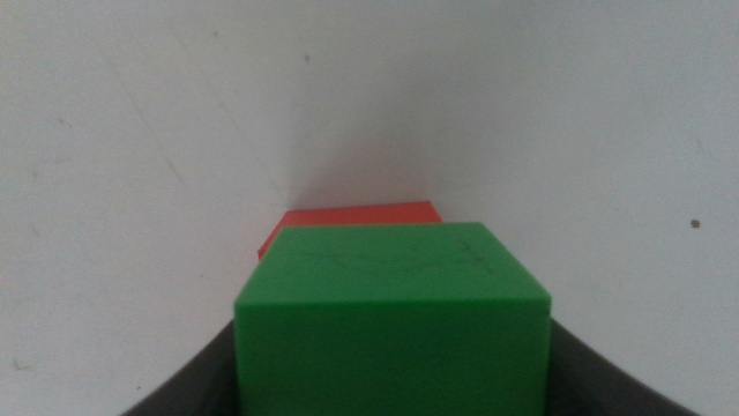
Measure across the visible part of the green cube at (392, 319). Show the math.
Real size ≈ 5.6 cm
Endpoints: (234, 319), (550, 319)
Size in pixels = 550 − 234 = 316 px
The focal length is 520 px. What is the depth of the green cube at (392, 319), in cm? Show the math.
Distance = focal length × real size ÷ size in pixels = 520 × 5.6 ÷ 316 = 9.2 cm
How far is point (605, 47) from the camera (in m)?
0.180
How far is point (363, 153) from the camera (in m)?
0.181
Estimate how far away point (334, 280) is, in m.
0.102
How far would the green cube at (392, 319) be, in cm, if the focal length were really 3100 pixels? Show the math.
Distance = focal length × real size ÷ size in pixels = 3100 × 5.6 ÷ 316 = 54.9 cm
